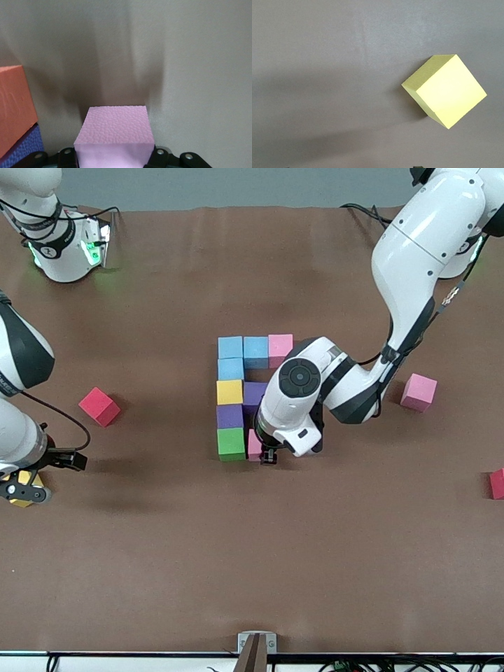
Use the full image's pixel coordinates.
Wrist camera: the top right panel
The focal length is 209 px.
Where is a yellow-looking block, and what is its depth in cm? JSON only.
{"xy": [445, 90], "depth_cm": 23.0}
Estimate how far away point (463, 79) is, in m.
0.229
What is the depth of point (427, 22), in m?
0.274
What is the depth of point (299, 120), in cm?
27.7
